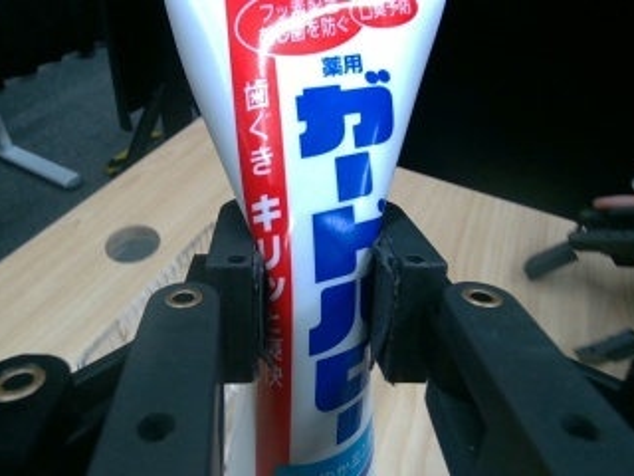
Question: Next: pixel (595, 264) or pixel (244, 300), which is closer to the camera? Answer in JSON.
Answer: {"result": "pixel (244, 300)"}

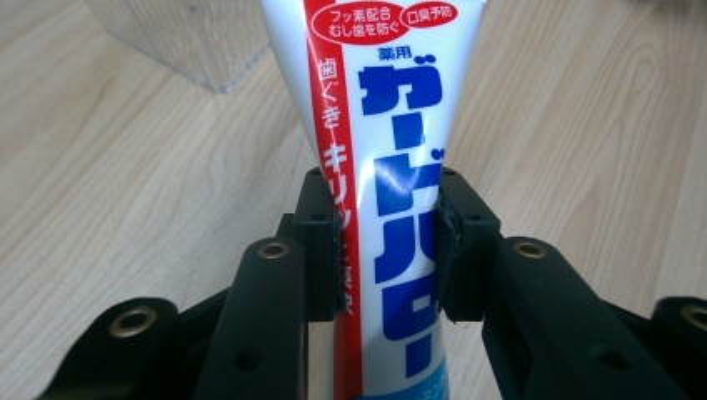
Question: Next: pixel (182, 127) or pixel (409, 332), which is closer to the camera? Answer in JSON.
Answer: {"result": "pixel (409, 332)"}

